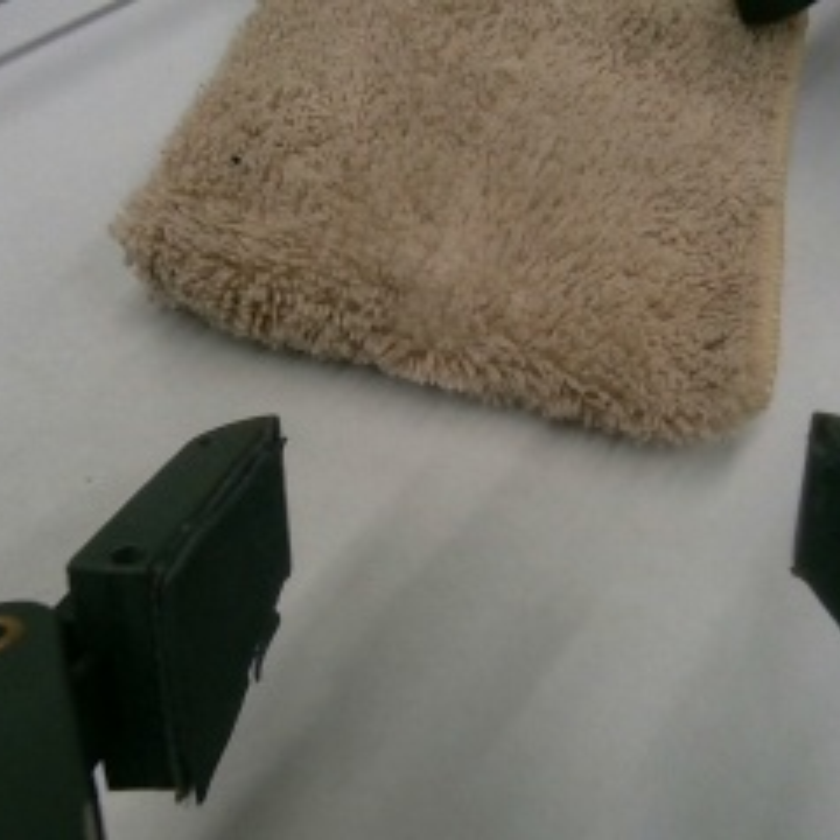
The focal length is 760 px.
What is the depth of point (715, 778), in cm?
12.3
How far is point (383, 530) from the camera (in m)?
0.137
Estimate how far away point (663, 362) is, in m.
0.144
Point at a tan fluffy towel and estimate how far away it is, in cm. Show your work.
Location: (456, 201)
Edge pixels: (156, 174), (777, 228)
Size in pixels = √((777 − 156)² + (228 − 174)²) = 623 px
Physical size ≈ 12.8 cm
Distance = focal length × physical size ÷ size in pixels = 760 × 12.8 ÷ 623 = 15.6 cm
